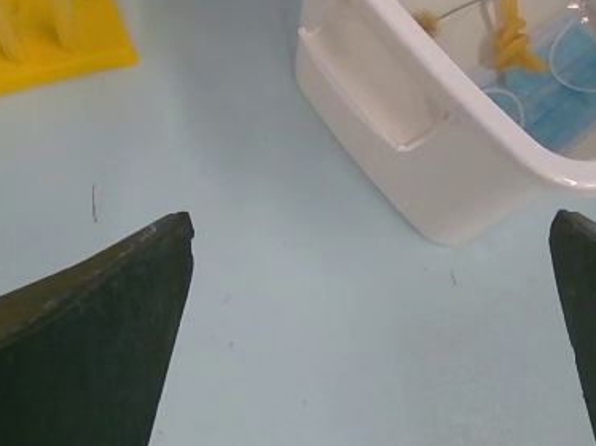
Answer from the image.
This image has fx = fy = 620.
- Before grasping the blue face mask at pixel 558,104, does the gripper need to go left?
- No
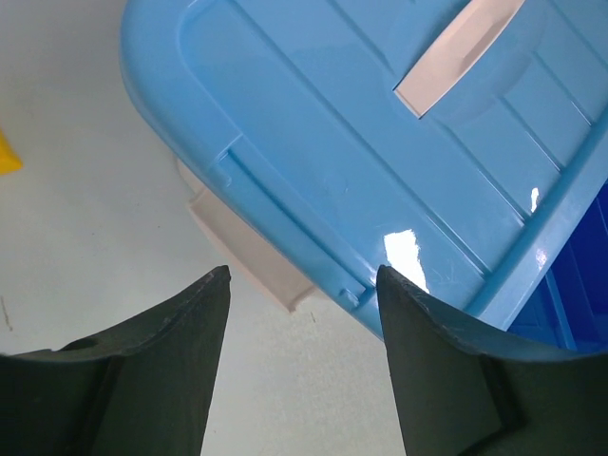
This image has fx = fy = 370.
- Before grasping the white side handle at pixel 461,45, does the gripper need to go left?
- No
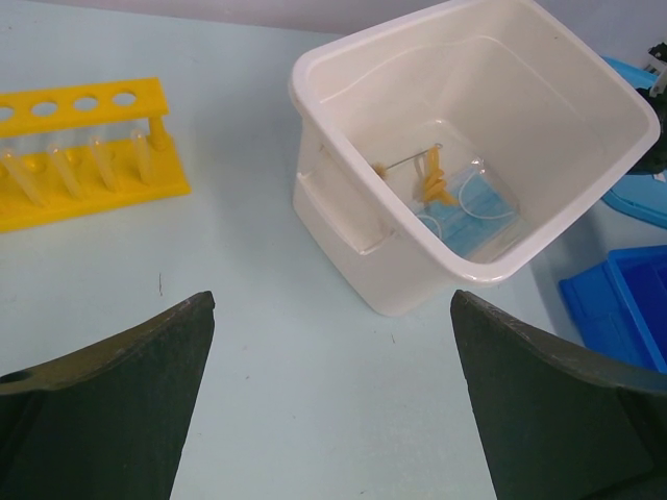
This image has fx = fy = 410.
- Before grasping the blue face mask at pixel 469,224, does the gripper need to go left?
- No
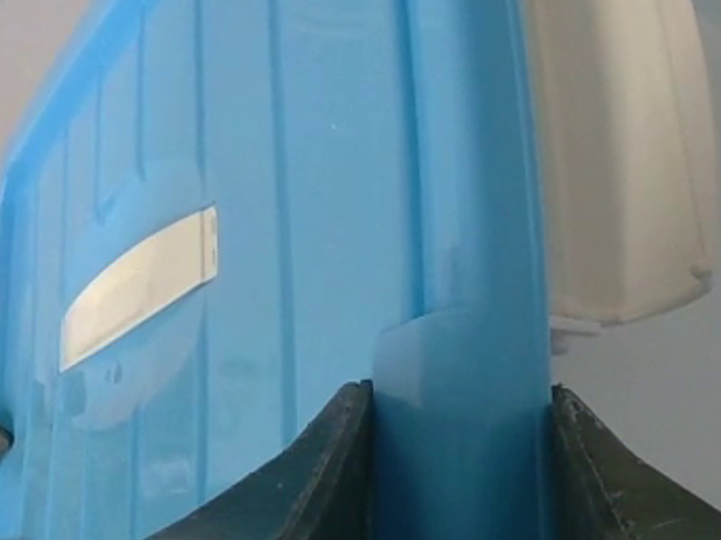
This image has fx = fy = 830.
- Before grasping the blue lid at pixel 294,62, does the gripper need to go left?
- Yes
